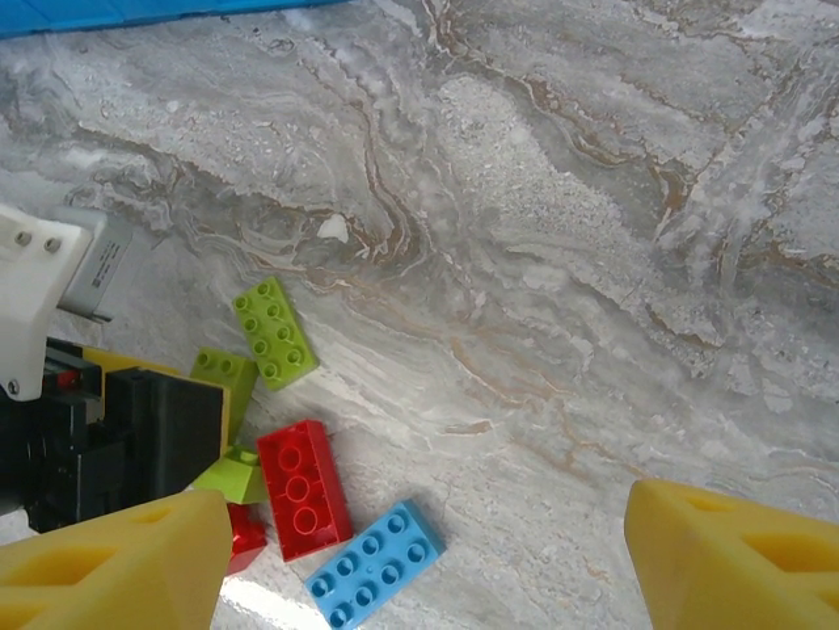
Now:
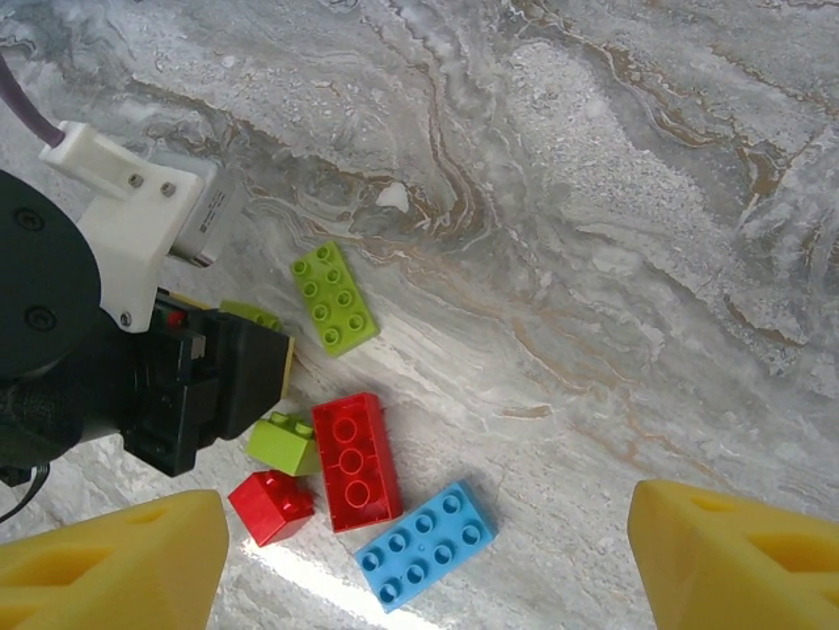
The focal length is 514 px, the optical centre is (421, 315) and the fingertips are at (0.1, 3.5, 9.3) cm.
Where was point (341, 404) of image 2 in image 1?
[285, 434]
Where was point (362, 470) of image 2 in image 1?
[309, 497]
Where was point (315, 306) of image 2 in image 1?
[255, 341]
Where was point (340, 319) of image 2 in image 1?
[279, 353]
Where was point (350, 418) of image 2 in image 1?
[294, 446]
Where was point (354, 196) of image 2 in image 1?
[296, 229]
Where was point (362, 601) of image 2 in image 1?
[315, 627]
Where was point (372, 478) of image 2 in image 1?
[319, 504]
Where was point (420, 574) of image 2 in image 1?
[368, 596]
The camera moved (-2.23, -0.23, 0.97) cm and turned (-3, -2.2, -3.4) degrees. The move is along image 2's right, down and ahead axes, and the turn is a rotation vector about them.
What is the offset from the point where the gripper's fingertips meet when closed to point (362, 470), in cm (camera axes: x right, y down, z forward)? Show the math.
In image 1: (309, 497)
Lens distortion: small
With the camera's turn undone = (309, 497) rotated by (3, 2.2, 3.4) degrees = (322, 460)
Disparity in x = 322 - 362 = -40 px
Pixels from centre = 322 - 421 = -99 px
Depth = (focal length × move right - pixels from centre × move ahead) / disparity = (514 × (-2.23) - (-99) × 0.97) / (-40) = (-1146.22 - (-96.03)) / (-40) = -1050.19 / (-40) = 26.3 cm
Right of the camera = (x - centre x) × depth / focal length = (362 - 421) × 26.3 / 514 = -3.0 cm
Down from the camera = (y - centre y) × depth / focal length = (470 - 315) × 26.3 / 514 = 7.9 cm
Offset = (right, down, depth) - fingertips = (-3.0, 7.9, 26.3) - (0.1, 3.5, 9.3) = (-3.1, 4.4, 17.0) cm
Between the fingers? no
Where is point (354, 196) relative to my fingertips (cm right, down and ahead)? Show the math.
In image 1: (296, 229)
Lens distortion: small
With the camera's turn undone = (296, 229) rotated by (3, 2.2, 3.4) degrees = (322, 195)
Disparity in x = 322 - 354 = -32 px
Pixels from centre = 322 - 421 = -99 px
Depth = (focal length × move right - pixels from centre × move ahead) / disparity = (514 × (-2.23) - (-99) × 0.97) / (-32) = (-1146.22 - (-96.03)) / (-32) = -1050.19 / (-32) = 32.8 cm
Right of the camera = (x - centre x) × depth / focal length = (354 - 421) × 32.8 / 514 = -4.3 cm
Down from the camera = (y - centre y) × depth / focal length = (196 - 315) × 32.8 / 514 = -7.6 cm
Offset = (right, down, depth) - fingertips = (-4.3, -7.6, 32.8) - (0.1, 3.5, 9.3) = (-4.4, -11.1, 23.5) cm
Between the fingers? no
